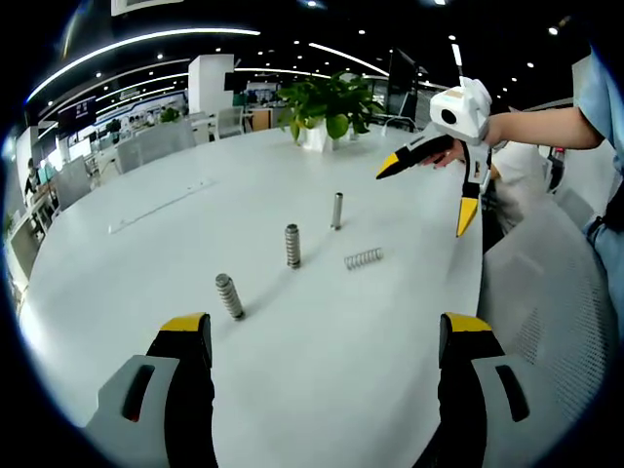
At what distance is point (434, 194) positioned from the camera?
1.508 feet

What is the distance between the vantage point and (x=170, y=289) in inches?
7.88

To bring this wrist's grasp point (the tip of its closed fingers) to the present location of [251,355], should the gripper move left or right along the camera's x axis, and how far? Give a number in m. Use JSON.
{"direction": "left", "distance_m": 0.067}

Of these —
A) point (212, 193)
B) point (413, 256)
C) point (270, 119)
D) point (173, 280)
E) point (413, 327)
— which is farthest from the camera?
point (270, 119)

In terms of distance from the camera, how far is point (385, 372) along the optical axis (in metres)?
0.14

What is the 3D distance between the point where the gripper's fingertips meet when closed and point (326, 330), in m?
0.08

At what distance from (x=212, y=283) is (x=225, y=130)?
3.13 metres

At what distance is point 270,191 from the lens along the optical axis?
0.42 metres

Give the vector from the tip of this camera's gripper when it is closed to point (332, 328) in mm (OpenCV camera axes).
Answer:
(8, 39, 69)

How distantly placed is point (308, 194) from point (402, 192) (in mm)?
217

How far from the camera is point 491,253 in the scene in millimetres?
258

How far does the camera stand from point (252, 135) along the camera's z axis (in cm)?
103.5

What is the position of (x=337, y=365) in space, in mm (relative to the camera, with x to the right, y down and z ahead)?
(15, 120, 152)

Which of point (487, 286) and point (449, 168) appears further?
point (449, 168)

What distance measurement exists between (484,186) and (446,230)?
0.15 meters

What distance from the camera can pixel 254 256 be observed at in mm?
262

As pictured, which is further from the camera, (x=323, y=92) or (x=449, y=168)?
(x=449, y=168)

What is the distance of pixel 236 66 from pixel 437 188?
6381 mm

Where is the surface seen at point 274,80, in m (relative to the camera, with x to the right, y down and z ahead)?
(-1.414, -4.505, 5.036)

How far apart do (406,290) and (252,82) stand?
260.47 inches

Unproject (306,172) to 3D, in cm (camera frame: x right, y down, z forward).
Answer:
(-3.7, -14.6, 52.8)

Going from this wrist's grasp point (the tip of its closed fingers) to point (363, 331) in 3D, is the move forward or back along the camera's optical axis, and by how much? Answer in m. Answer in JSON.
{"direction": "forward", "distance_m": 0.066}

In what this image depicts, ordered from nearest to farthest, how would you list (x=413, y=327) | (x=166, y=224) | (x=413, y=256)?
(x=413, y=327) < (x=413, y=256) < (x=166, y=224)

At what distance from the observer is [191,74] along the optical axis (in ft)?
10.82

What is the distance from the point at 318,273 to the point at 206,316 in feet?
0.53

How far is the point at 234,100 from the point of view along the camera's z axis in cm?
299.4

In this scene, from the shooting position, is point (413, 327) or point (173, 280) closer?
point (413, 327)
